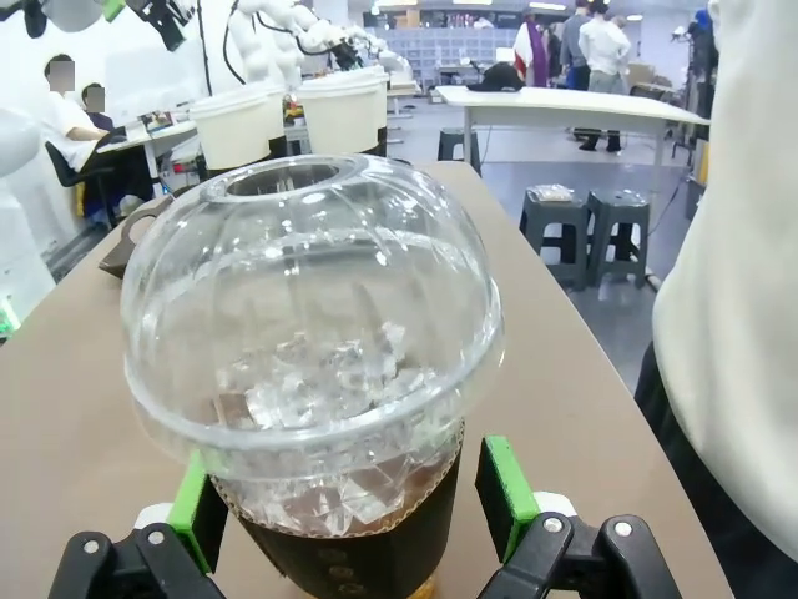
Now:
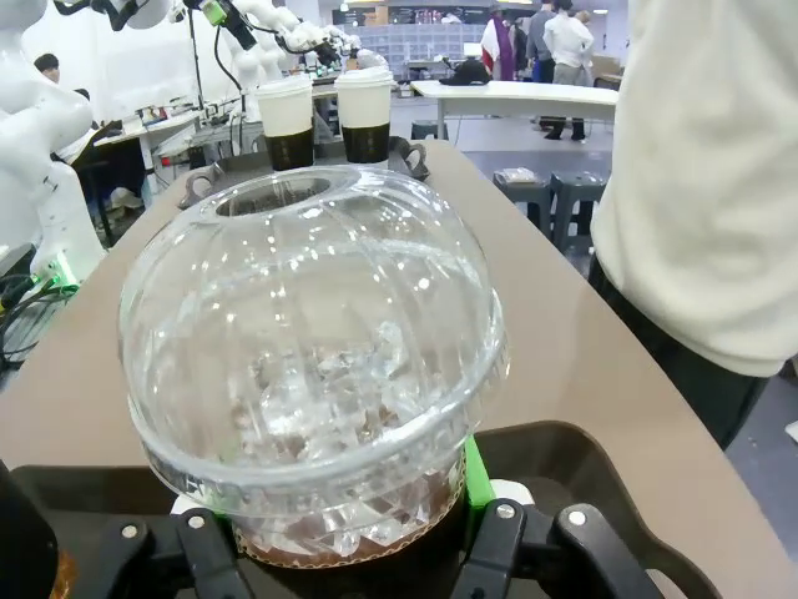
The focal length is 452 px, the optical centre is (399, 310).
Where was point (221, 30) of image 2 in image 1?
[230, 30]
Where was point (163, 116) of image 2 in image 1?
[169, 122]
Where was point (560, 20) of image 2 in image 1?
[595, 25]
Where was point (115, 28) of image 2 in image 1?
[31, 34]
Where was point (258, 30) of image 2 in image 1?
[271, 29]
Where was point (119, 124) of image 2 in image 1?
[122, 130]
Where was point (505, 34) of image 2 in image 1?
[538, 39]
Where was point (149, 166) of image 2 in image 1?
[154, 175]
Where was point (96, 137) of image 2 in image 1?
[100, 144]
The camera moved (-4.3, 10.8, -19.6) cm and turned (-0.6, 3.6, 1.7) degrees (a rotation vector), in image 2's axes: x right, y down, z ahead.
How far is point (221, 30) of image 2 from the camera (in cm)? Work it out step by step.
Match in image 1: (230, 30)
Lens distortion: too large to triangulate
Depth ≈ 195.7 cm
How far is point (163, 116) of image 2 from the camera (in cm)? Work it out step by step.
Match in image 1: (169, 122)
Lens distortion: too large to triangulate
Depth ≈ 209.3 cm
